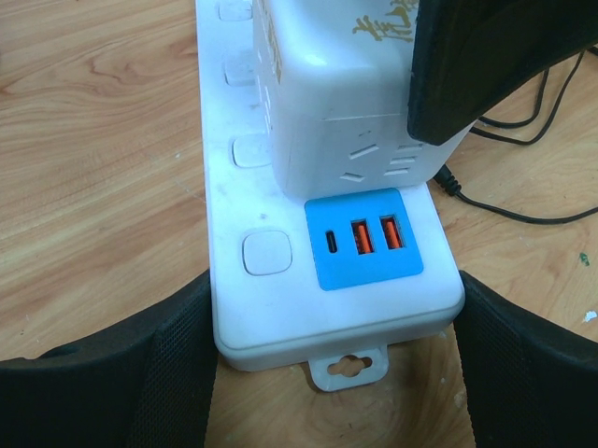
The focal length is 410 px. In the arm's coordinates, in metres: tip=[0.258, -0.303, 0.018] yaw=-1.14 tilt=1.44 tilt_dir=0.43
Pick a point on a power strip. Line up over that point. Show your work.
Power strip: pixel (228, 200)
Where the gripper would land: (345, 278)
Gap right in the image ≈ -0.041 m
Gap up in the image ≈ 0.016 m
Image right, in the arm's axes = (cos(yaw), sin(yaw)) = (cos(-1.14), sin(-1.14)) = (0.418, -0.909)
Image up, in the arm's axes = (-sin(yaw), cos(yaw)) = (0.909, 0.418)
Move = gap right × image right + gap up × image up = -0.041 × (0.418, -0.909) + 0.016 × (0.909, 0.418) = (-0.003, 0.044) m
New position = tip + move = (0.258, -0.303) + (-0.003, 0.044) = (0.255, -0.259) m
Length of the move = √((-0.003)² + 0.044²) = 0.044 m
Lined up to begin with (within 0.02 m)? 0.044 ≥ 0.02, so no
